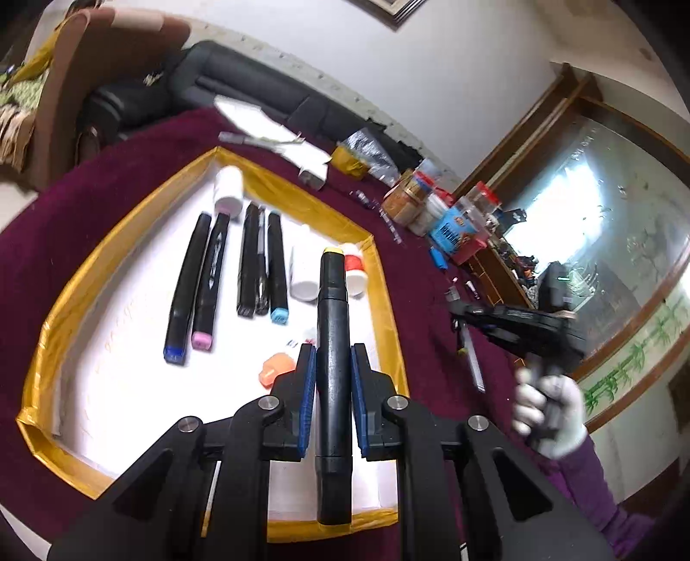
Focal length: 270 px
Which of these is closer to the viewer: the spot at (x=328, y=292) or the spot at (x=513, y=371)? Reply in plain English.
The spot at (x=328, y=292) is nearer.
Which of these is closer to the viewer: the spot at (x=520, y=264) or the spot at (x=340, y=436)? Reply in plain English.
The spot at (x=340, y=436) is nearer.
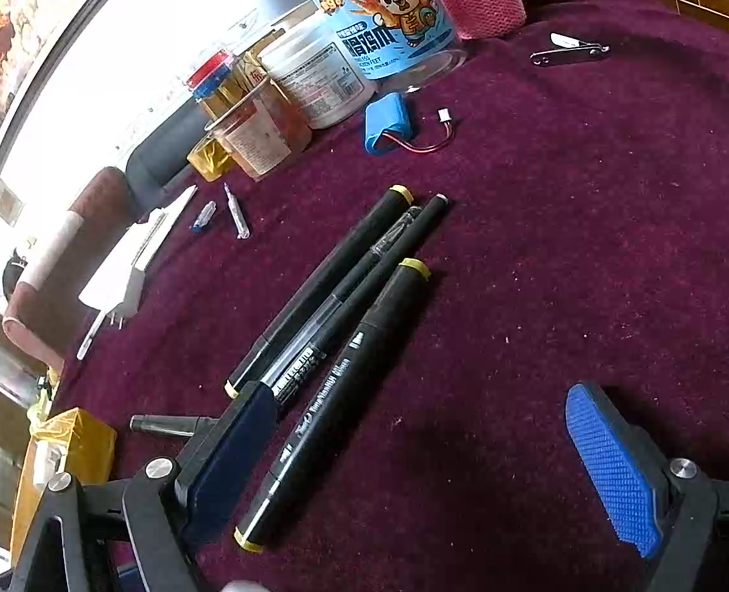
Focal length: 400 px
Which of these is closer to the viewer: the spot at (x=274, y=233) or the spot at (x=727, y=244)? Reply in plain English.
The spot at (x=727, y=244) is nearer.
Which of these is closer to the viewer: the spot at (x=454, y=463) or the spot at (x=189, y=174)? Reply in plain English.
The spot at (x=454, y=463) is nearer.
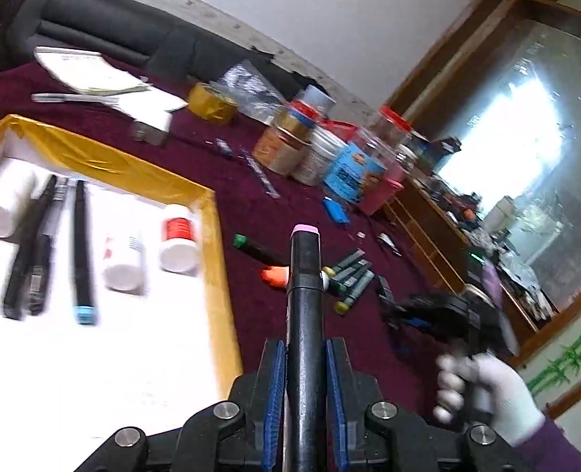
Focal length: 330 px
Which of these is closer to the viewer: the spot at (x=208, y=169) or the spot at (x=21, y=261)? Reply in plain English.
The spot at (x=21, y=261) is nearer.
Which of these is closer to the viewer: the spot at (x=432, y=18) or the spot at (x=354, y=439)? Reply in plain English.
The spot at (x=354, y=439) is nearer.
